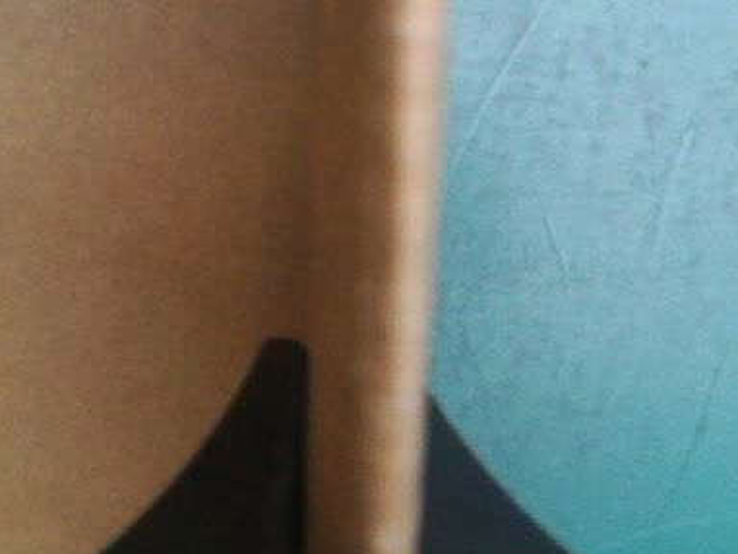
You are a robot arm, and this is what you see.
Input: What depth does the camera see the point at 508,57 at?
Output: 20.6 cm
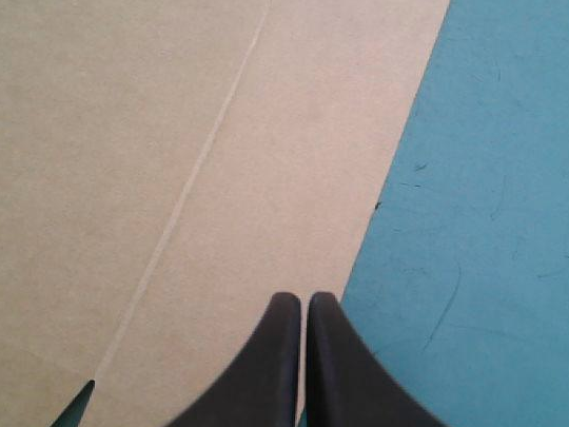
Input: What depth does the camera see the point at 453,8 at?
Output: 31.3 cm
